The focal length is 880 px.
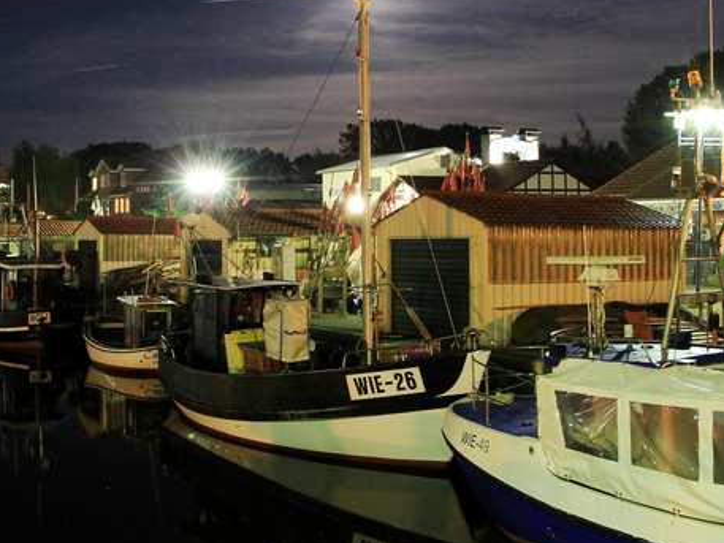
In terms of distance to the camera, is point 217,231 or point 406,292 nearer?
point 406,292

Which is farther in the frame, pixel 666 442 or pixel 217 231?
pixel 217 231

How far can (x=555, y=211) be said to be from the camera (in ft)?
83.3

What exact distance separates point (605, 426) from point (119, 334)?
23508 millimetres

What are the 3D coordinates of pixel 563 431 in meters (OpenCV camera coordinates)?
(2.62, 2.05, 11.71)

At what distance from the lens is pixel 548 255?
24.5 m

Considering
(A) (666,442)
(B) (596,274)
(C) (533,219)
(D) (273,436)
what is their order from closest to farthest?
(A) (666,442)
(B) (596,274)
(D) (273,436)
(C) (533,219)

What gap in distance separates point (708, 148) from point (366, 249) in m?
24.0

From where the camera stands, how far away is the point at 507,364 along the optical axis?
2074cm

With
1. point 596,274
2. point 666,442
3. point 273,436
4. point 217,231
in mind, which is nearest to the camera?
point 666,442

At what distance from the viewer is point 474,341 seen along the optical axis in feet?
55.7

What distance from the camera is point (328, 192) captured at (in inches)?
2756

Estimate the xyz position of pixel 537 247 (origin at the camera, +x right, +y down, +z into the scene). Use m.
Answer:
(4.85, -0.69, 24.34)

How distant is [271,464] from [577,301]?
435 inches

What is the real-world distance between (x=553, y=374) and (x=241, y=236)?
27916 mm

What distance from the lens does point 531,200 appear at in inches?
1029

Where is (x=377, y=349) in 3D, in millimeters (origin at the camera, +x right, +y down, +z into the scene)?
(310, 1481, 17464)

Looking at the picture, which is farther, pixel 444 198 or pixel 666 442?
pixel 444 198

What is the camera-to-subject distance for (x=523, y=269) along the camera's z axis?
79.2 feet

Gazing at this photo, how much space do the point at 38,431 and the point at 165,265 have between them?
1687 cm

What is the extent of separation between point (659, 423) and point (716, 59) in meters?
74.8

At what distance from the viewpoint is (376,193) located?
61005 mm

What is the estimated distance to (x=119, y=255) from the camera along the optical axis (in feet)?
154
